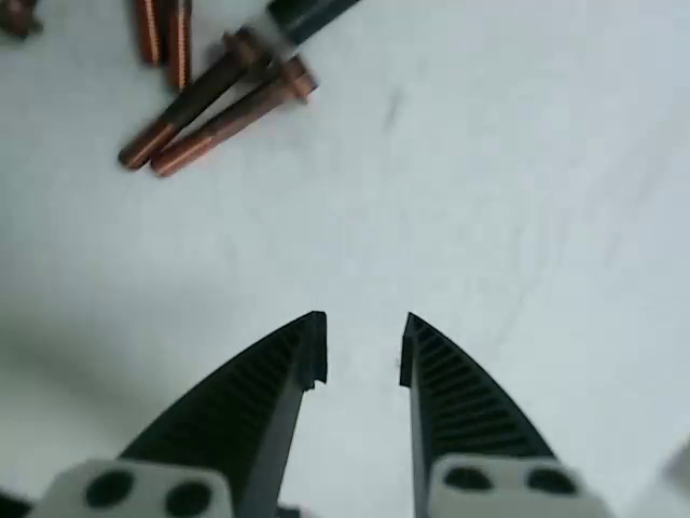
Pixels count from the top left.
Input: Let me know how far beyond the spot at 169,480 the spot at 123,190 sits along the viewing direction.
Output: 5.0 inches
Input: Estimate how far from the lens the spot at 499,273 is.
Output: 8.5 inches
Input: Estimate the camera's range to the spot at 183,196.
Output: 8.0 inches
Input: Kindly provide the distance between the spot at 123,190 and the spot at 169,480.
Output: 6.1 inches
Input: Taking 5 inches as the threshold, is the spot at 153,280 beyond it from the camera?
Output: yes
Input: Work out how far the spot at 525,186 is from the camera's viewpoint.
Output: 8.2 inches
